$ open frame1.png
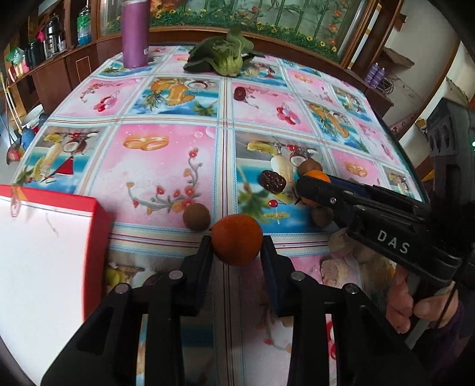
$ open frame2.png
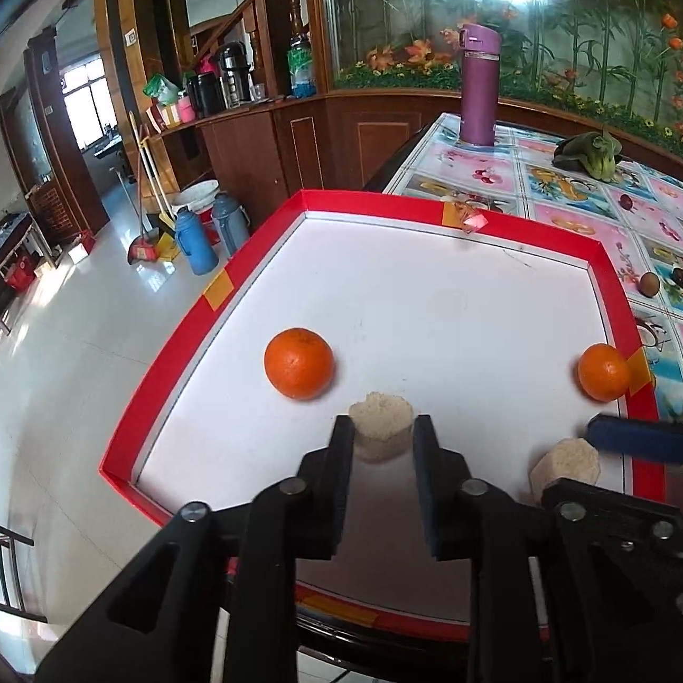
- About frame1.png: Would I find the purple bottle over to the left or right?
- Right.
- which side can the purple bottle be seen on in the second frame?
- Right.
